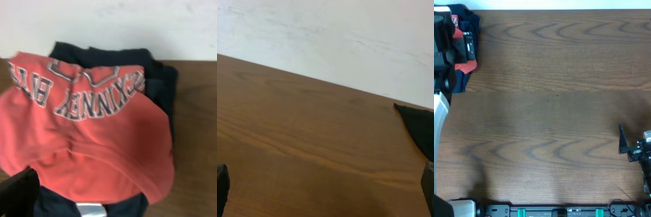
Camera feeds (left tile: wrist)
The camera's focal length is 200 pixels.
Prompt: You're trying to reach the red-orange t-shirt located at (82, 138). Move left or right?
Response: It's left for the red-orange t-shirt located at (82, 138).

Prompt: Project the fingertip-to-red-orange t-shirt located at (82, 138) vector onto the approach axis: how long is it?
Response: Something like 165 mm.

